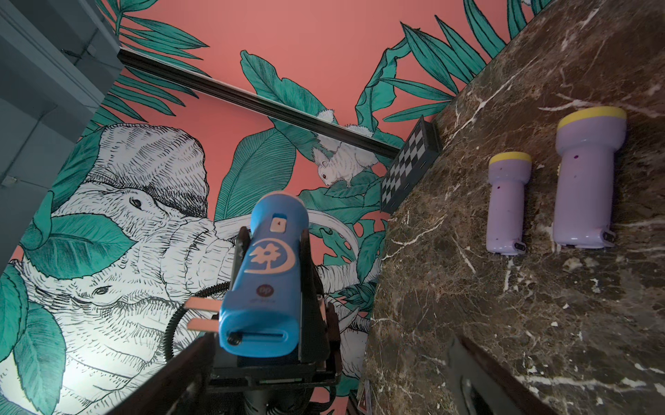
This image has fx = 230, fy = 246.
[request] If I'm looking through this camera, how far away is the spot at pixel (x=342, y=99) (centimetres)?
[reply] 68.8 centimetres
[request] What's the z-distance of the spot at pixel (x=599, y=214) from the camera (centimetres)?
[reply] 20.6 centimetres
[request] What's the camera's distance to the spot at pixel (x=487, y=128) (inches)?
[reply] 16.0 inches
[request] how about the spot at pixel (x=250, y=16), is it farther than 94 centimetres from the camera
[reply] Nope
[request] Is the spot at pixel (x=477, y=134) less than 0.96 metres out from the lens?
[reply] Yep
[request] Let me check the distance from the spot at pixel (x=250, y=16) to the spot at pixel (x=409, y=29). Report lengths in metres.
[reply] 0.359 metres
